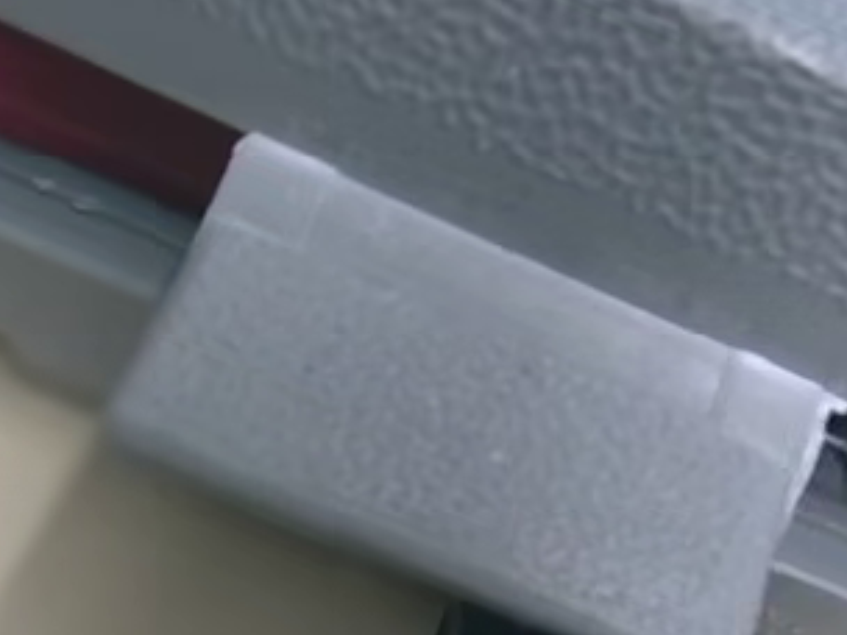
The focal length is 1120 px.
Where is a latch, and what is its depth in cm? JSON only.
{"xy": [461, 427], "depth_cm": 6.0}
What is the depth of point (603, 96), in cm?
5.8
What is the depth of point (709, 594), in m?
0.061
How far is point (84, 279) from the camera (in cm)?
7.5
